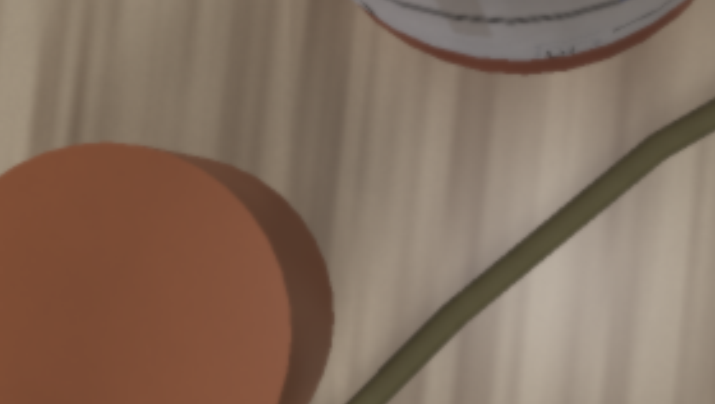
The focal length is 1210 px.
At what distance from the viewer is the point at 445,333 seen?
157 mm

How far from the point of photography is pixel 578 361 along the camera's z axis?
15.8cm

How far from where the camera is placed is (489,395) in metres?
0.160

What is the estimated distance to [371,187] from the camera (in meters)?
0.163

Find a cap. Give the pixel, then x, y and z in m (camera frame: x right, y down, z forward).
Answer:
[121, 331], at (-0.026, 0.015, 0.142)

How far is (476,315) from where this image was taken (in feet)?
0.527

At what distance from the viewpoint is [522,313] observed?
0.159 m

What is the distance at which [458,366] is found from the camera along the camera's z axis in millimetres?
161
